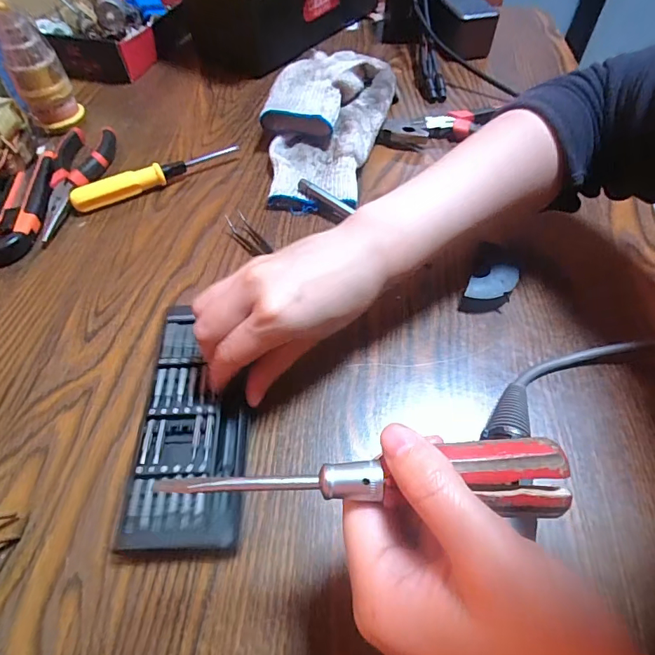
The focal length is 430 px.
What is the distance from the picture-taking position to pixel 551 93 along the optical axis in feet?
0.887

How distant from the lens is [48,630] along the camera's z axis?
204mm

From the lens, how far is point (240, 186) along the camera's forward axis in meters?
0.411

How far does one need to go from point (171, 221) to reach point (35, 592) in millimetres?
282

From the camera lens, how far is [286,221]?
0.379m

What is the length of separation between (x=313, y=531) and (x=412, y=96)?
1.603ft

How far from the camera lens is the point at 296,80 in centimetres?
44.6

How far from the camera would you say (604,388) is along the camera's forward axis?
279mm

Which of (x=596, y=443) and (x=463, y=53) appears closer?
(x=596, y=443)

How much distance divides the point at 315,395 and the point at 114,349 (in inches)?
5.74

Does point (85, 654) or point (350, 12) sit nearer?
point (85, 654)

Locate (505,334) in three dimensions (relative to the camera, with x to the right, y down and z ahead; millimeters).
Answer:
(128, 5, 306)

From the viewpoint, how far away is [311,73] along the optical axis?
44.4cm

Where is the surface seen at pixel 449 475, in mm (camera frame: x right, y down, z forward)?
(38, 45, 131)

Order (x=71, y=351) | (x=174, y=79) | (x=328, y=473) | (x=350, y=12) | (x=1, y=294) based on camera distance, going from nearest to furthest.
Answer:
1. (x=328, y=473)
2. (x=71, y=351)
3. (x=1, y=294)
4. (x=174, y=79)
5. (x=350, y=12)

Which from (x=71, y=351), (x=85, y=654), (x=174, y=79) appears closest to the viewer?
(x=85, y=654)

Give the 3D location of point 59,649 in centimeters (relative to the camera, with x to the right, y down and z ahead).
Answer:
(-12.5, 15.1, 19.9)

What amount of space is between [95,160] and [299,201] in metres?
0.206

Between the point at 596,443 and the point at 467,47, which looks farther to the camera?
the point at 467,47

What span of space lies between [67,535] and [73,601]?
3.3 centimetres

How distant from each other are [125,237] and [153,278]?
0.064m

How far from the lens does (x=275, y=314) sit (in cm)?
21.2

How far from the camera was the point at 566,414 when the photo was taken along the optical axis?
269 mm
